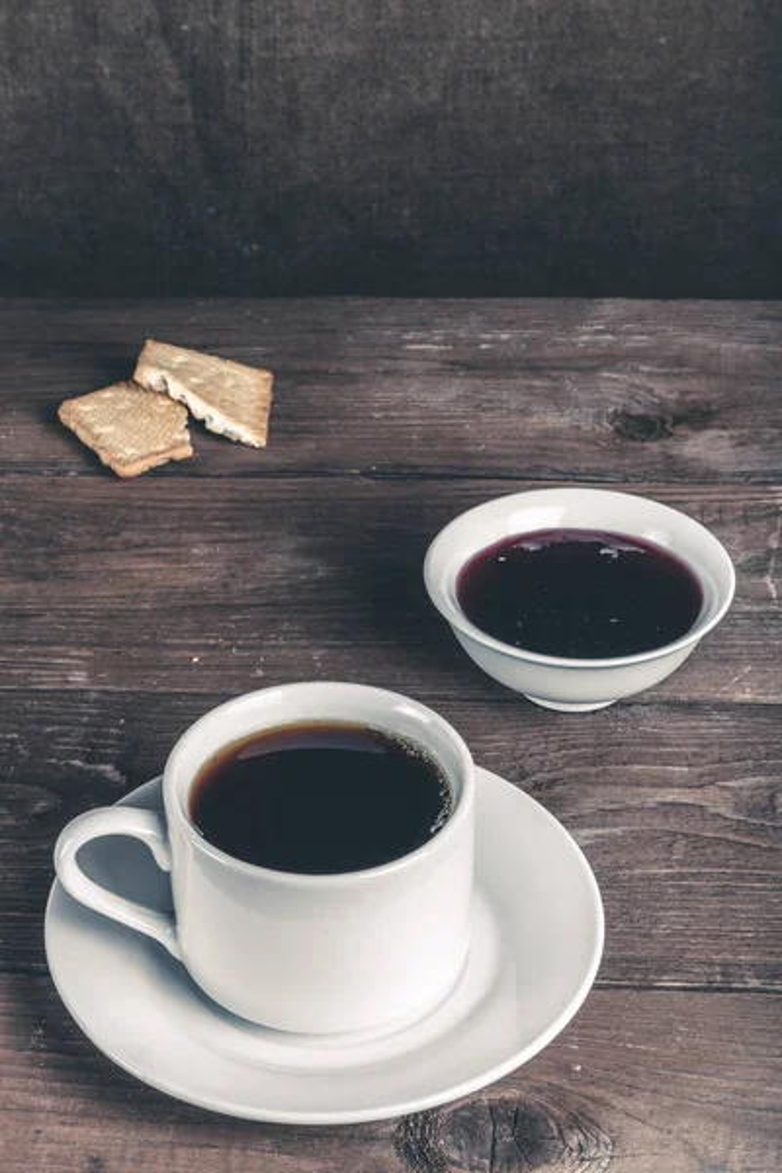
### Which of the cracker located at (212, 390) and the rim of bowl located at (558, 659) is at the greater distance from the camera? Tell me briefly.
The cracker is the more distant one.

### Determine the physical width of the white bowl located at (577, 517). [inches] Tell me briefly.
Roughly 3.9 inches.

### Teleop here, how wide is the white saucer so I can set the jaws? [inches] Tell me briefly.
Best guess: 5.3 inches.

